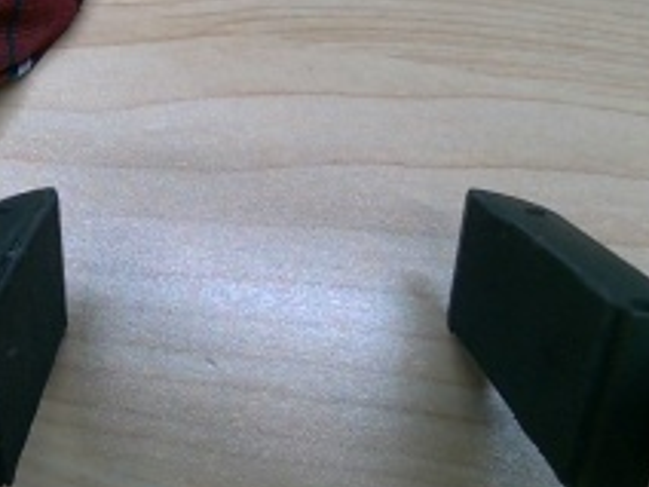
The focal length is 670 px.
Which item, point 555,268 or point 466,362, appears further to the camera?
point 466,362

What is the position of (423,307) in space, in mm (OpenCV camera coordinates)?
(16, 10, 114)

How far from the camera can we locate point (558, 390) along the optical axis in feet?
0.25

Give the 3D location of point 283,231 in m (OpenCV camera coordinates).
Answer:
(-0.007, -0.002, 0.116)

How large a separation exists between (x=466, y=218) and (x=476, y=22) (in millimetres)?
68

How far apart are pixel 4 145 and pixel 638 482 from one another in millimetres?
106

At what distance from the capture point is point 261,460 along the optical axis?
98 mm

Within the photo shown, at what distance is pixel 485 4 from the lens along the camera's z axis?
0.15 meters

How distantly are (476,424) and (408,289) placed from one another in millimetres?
23

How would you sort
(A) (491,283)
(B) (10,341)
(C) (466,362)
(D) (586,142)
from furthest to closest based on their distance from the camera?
(D) (586,142), (C) (466,362), (A) (491,283), (B) (10,341)

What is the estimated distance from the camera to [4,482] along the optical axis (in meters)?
0.07

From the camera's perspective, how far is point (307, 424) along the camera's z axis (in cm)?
10.2

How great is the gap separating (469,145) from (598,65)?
0.117 feet

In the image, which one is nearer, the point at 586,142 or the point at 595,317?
the point at 595,317

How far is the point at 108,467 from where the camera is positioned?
94mm

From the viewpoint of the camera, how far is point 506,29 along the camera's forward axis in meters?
0.14

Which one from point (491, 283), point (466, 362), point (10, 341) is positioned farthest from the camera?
point (466, 362)

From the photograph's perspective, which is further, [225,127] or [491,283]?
[225,127]

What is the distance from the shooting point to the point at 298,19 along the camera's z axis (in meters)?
0.14

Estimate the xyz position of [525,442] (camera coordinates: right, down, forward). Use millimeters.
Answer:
(29, 29, 107)

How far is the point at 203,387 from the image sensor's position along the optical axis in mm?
101

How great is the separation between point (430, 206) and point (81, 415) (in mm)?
69

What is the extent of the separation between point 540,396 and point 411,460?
29 mm
